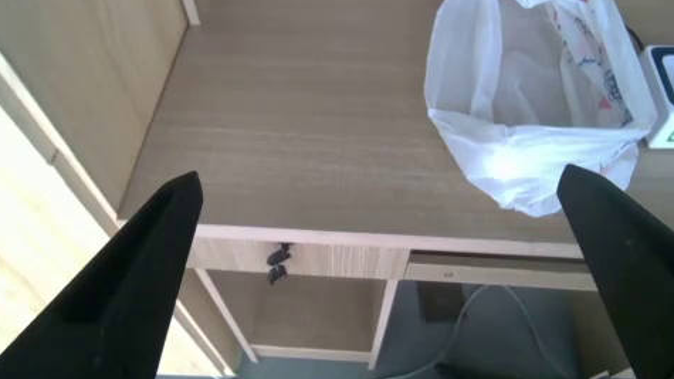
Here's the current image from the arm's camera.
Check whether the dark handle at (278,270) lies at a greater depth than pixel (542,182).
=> yep
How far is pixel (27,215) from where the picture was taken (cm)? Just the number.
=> 45.8
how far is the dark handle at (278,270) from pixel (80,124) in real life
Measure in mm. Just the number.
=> 254
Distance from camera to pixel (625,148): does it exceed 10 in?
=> yep
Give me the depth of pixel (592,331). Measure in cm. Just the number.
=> 103.8
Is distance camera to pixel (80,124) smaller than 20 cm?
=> nope
